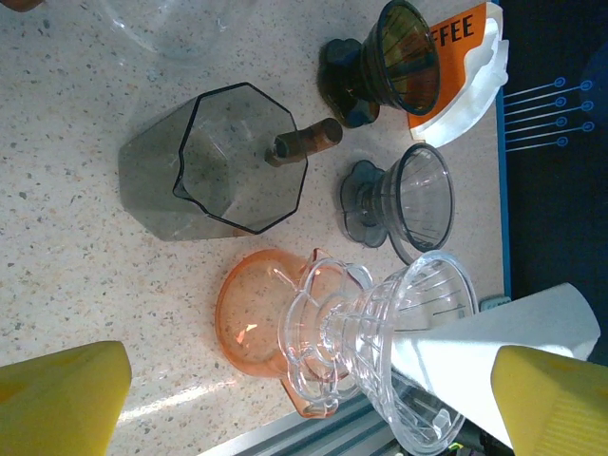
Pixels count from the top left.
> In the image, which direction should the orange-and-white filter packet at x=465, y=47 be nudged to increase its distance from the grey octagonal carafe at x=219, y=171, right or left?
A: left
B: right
B
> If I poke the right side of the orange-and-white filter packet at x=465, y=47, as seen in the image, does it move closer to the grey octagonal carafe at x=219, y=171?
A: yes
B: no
A
